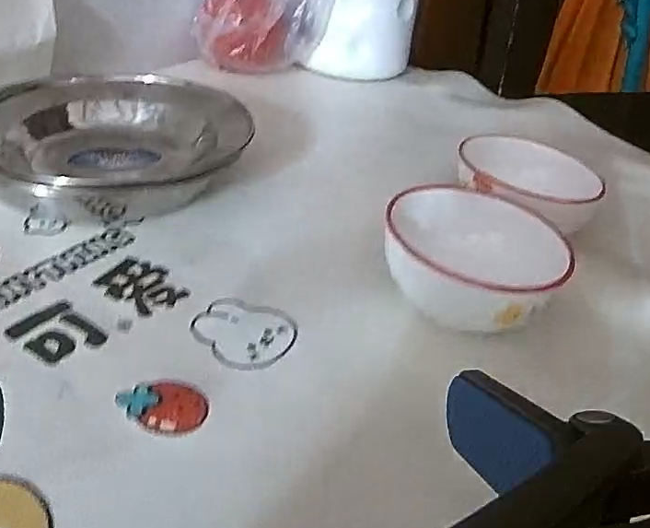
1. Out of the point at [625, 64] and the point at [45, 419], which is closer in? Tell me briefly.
The point at [45, 419], by the look of it.
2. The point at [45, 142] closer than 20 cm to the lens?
No
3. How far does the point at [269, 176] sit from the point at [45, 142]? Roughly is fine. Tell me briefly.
I get 13 cm.
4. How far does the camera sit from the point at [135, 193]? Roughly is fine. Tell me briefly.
30 cm or so.
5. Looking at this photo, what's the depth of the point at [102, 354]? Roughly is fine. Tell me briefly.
Approximately 24 cm.
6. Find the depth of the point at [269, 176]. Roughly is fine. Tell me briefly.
About 39 cm.
